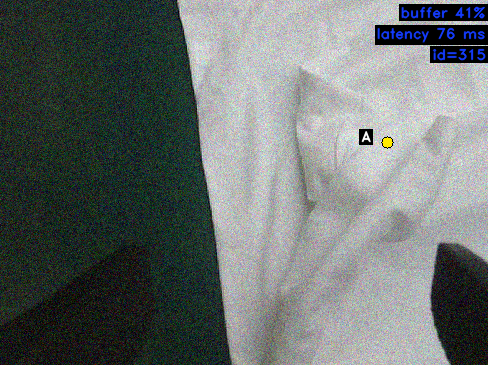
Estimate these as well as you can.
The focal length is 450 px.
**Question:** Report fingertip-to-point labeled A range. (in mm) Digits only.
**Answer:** 214

